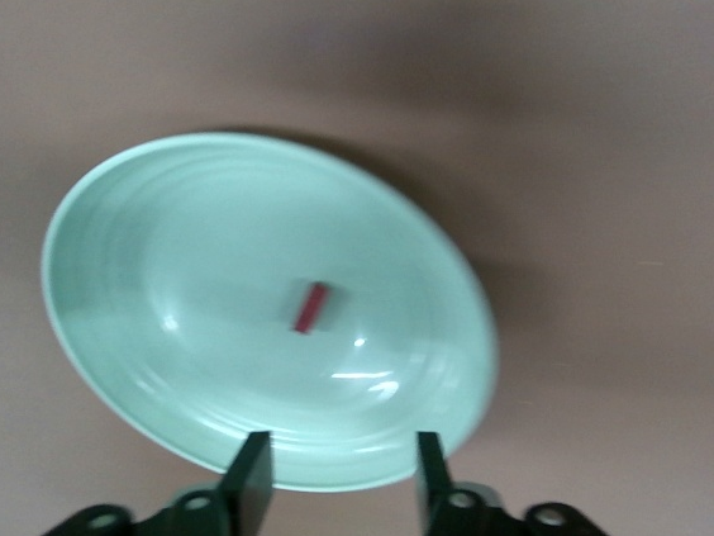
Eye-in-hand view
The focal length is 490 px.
The spot at column 256, row 483 and the spot at column 653, row 346: which one is nearer to the camera?
(A) the spot at column 256, row 483
(B) the spot at column 653, row 346
Answer: A
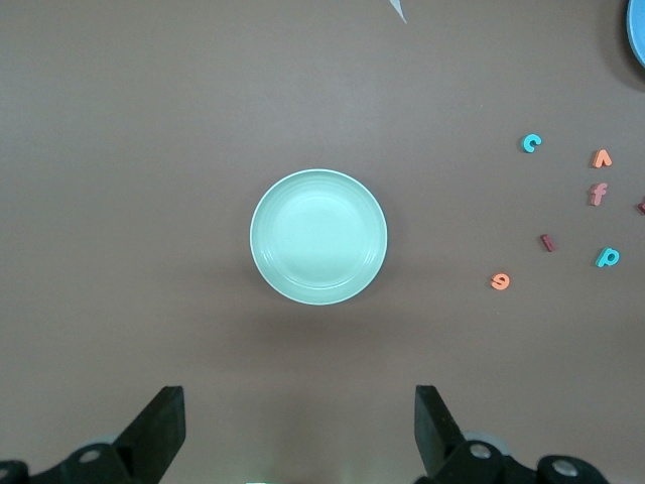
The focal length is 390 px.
The spot at column 489, row 94 and the spot at column 361, row 428: which one is nearer to the camera?
(A) the spot at column 489, row 94
(B) the spot at column 361, row 428
Answer: A
